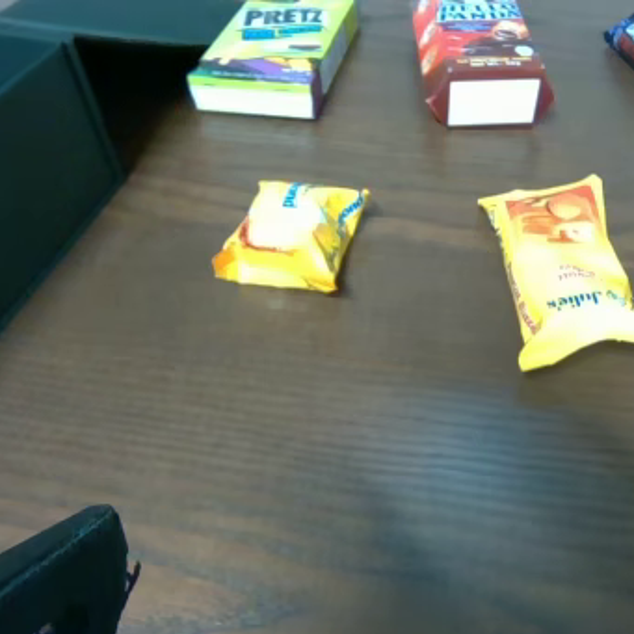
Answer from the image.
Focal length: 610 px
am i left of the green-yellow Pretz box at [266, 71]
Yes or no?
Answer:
no
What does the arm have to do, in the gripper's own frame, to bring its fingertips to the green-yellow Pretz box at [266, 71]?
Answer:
left by 8.9 cm, then up by 6.3 cm, then forward by 33.2 cm
